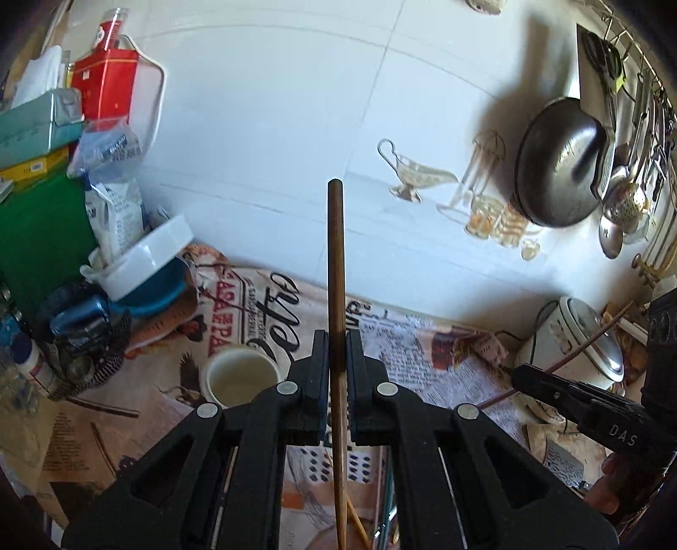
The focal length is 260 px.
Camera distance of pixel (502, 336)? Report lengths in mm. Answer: Its depth is about 515 millimeters.
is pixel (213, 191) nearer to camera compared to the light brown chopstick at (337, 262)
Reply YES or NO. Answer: NO.
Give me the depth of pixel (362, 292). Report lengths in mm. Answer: 489 millimeters from the camera.
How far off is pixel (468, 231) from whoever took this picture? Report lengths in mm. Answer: Somewhere near 402 millimeters.
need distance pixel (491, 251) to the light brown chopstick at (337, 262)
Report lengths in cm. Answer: Straight line: 40.7 centimeters.
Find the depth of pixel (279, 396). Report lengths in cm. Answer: Its depth is about 7.4 centimeters.
